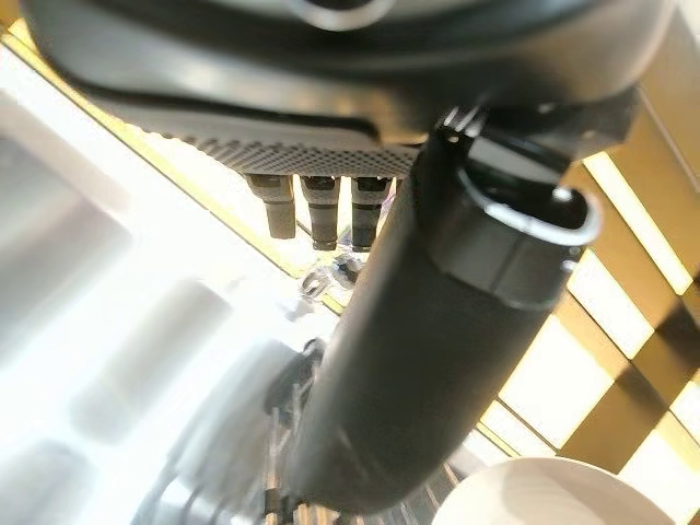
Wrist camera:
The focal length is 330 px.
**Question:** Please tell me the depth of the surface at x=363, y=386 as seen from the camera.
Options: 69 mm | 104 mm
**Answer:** 69 mm

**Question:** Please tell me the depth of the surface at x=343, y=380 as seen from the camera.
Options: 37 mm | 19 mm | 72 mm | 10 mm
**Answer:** 72 mm

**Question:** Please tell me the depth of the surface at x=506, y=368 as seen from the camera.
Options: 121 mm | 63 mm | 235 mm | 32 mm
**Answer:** 63 mm

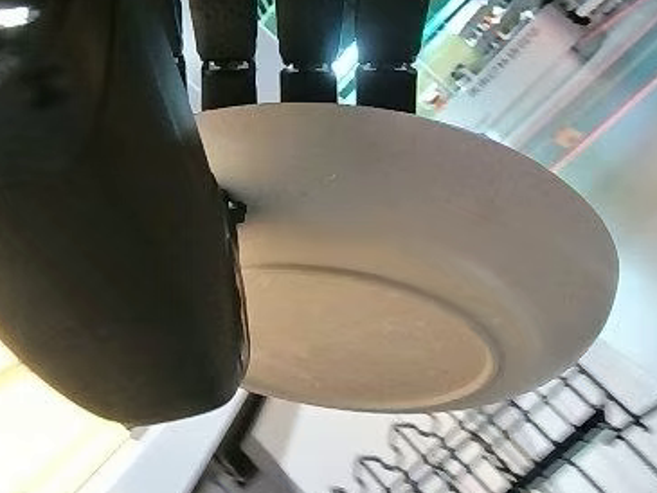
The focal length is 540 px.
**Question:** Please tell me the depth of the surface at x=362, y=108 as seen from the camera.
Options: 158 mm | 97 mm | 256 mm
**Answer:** 97 mm

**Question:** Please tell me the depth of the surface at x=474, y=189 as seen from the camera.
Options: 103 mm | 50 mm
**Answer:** 103 mm

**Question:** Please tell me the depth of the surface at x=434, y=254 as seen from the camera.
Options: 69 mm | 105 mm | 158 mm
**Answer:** 105 mm

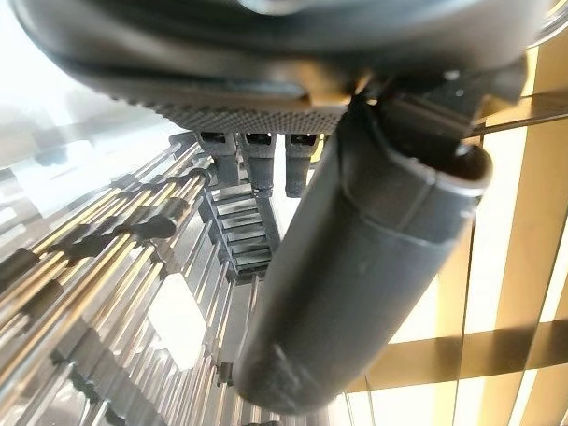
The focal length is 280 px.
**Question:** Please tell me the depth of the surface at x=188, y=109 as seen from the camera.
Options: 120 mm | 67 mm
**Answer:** 67 mm

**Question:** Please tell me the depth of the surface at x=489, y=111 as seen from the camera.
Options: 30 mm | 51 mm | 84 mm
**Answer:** 51 mm

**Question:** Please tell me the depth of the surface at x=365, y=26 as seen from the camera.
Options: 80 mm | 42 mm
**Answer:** 42 mm

